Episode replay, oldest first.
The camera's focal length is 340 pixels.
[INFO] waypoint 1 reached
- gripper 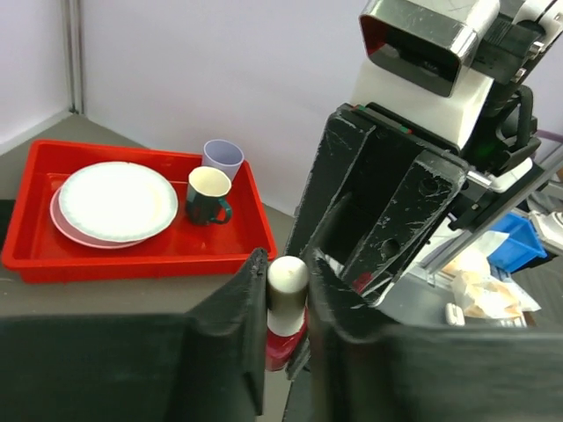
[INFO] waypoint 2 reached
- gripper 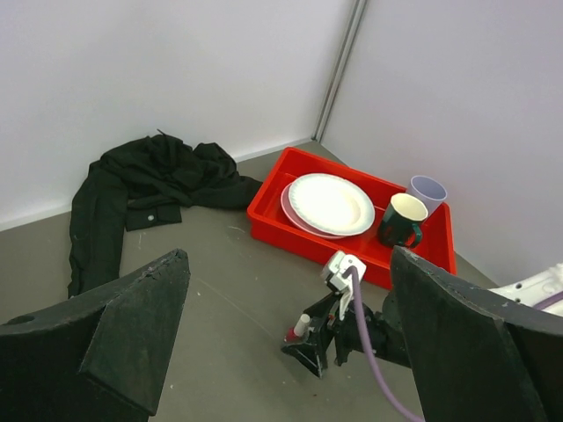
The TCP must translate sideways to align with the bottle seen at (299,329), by 1.9 cm to the right.
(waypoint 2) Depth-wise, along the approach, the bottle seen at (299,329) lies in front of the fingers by 12.2 cm.
